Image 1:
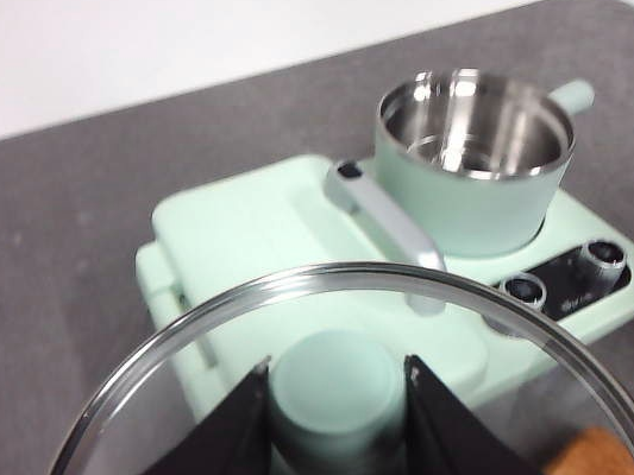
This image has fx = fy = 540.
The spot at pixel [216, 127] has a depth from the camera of 68 centimetres.
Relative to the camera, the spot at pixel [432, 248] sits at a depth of 35 centimetres.
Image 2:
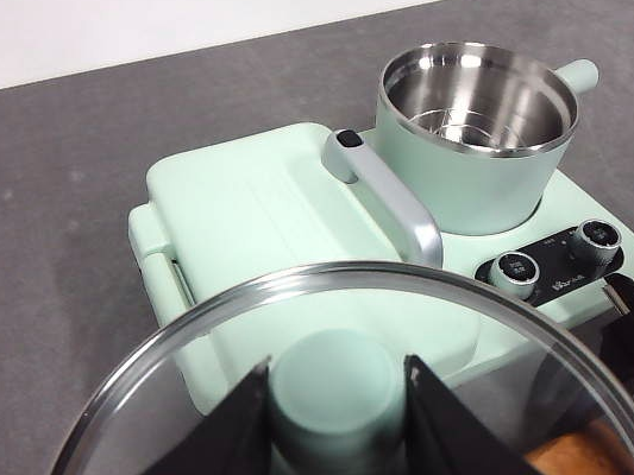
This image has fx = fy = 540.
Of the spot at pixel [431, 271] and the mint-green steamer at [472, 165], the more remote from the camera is the mint-green steamer at [472, 165].
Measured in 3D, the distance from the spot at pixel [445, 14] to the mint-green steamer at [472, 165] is 54 centimetres.
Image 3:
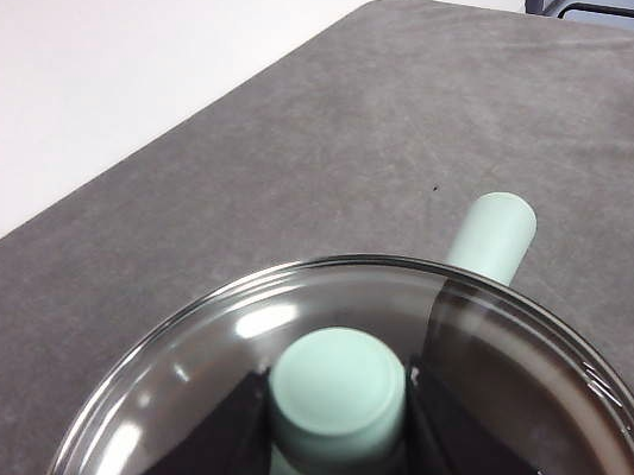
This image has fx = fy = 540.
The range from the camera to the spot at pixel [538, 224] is 40 centimetres.
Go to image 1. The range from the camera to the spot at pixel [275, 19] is 75 centimetres.
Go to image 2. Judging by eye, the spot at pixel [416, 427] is 9 centimetres from the camera.
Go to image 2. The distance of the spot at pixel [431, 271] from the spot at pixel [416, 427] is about 10 centimetres.
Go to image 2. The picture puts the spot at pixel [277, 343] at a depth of 19 centimetres.
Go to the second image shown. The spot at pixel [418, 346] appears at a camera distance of 19 centimetres.
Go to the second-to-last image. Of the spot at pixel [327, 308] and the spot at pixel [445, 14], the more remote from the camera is the spot at pixel [445, 14].
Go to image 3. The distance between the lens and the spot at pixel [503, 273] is 22 centimetres.
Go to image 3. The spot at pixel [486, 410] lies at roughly 17 centimetres from the camera.
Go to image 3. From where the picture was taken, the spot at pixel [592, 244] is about 38 centimetres away.
